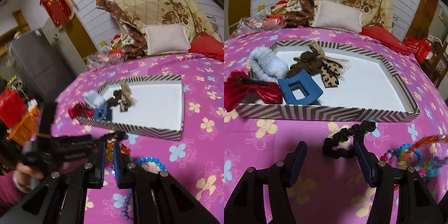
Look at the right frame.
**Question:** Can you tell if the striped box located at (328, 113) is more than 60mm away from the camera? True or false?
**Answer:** true

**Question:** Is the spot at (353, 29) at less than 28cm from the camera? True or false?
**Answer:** false

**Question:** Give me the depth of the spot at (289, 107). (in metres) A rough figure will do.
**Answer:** 0.11m

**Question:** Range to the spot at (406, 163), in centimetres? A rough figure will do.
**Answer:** 14cm

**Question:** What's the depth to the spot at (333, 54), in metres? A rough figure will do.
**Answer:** 0.27m

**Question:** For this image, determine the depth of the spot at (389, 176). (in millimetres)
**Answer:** 58mm

